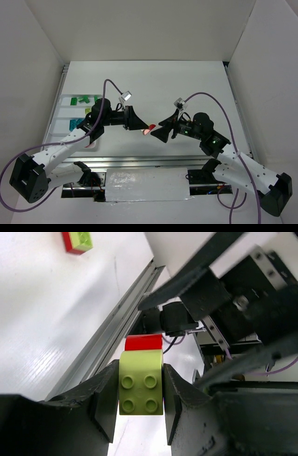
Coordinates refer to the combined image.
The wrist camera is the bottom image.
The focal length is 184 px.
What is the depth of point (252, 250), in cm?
17.4
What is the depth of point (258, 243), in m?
0.557
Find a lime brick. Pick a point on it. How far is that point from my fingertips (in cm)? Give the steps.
Where the fingertips would meet: pixel (141, 366), depth ≈ 14.9 cm
Lime brick: pixel (141, 388), depth ≈ 13.3 cm
Ahead = object depth - fingertip depth = 13.3 - 14.9 = -1.6 cm
Right of the fingertips ≈ 0.0 cm
Down from the fingertips ≈ 1.4 cm
Distance = sqrt(ahead^2 + right^2 + down^2) = sqrt((-1.6)^2 + 0.0^2 + 1.4^2) = 2.1 cm
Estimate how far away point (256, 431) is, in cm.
3.0
